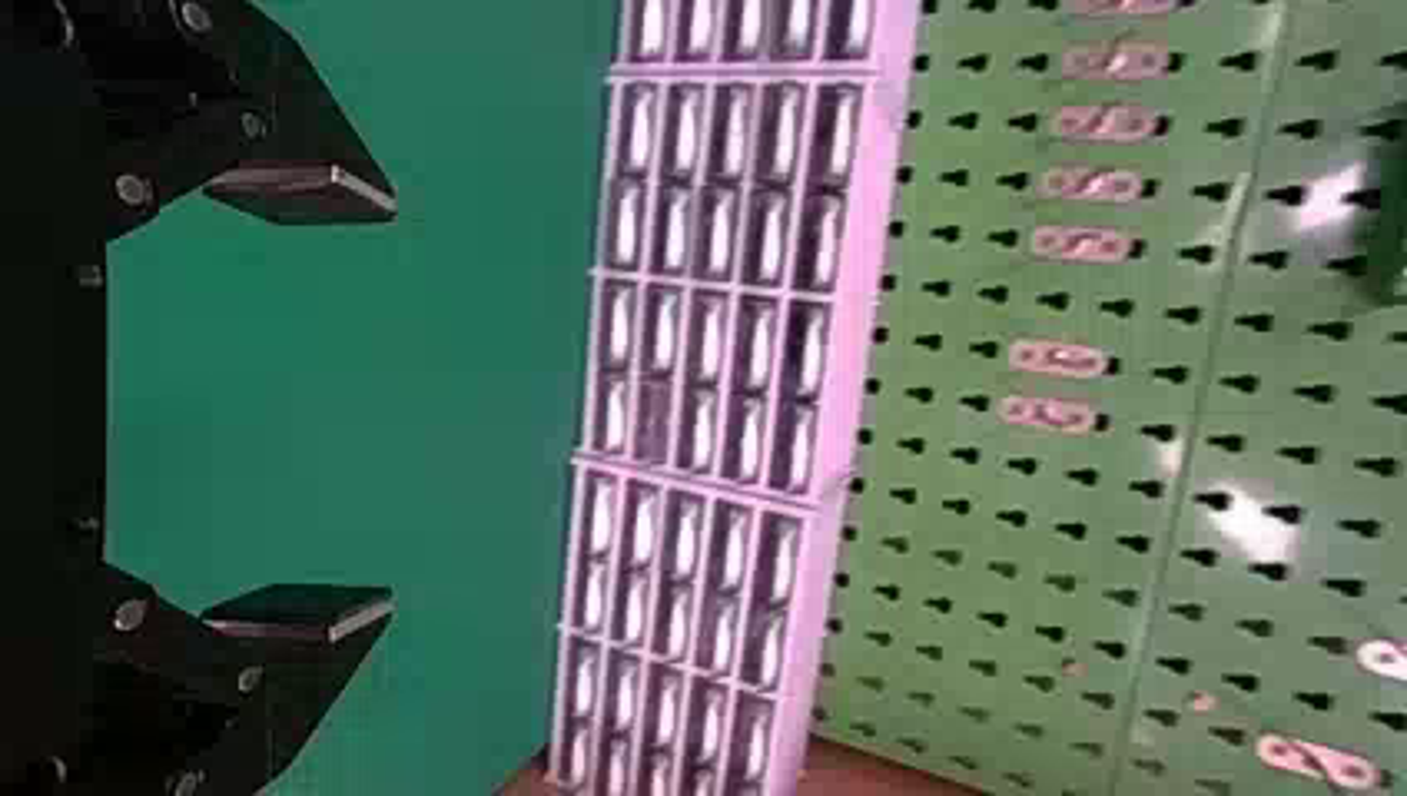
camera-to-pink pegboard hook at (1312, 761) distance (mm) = 584
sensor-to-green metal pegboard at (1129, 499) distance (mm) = 617
